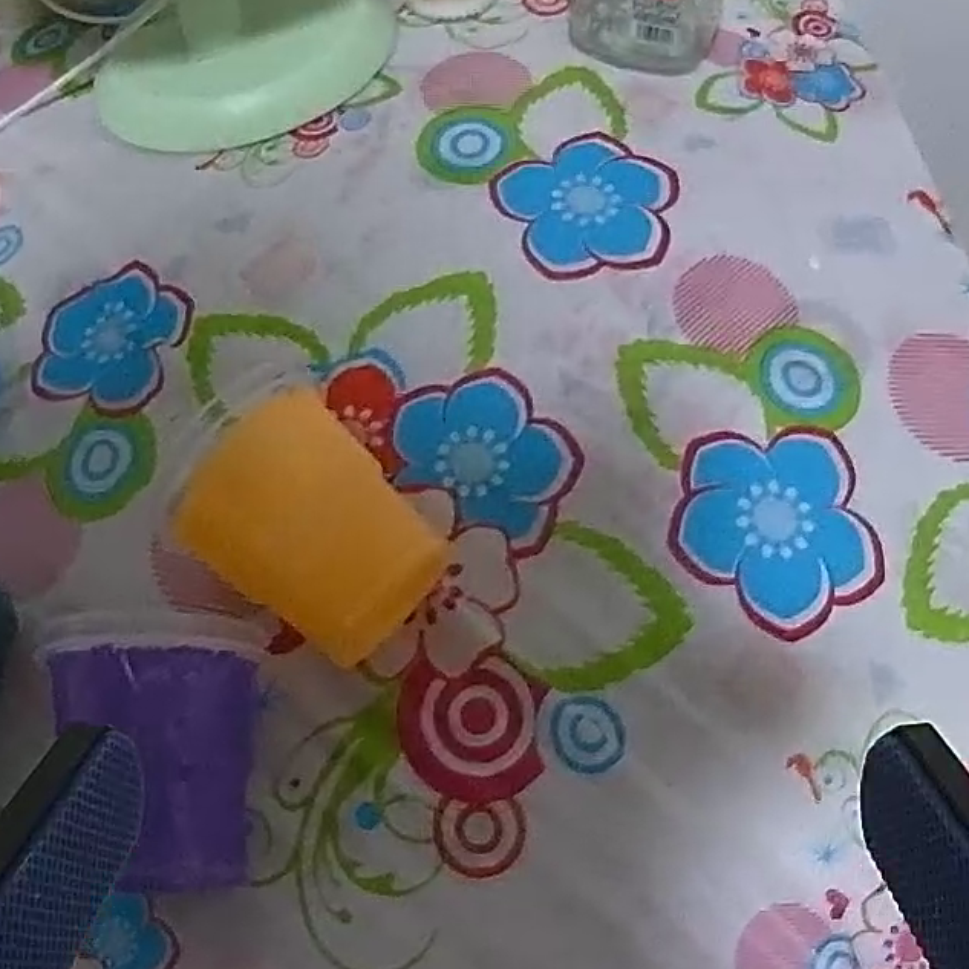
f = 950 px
1. Which side of the image centre has room free of the purple cup near (164, 744), left or right?
right
2. Treated as a south-up map, would the orange cup near (309, 522) lie to the north of the purple cup near (164, 744)?
no
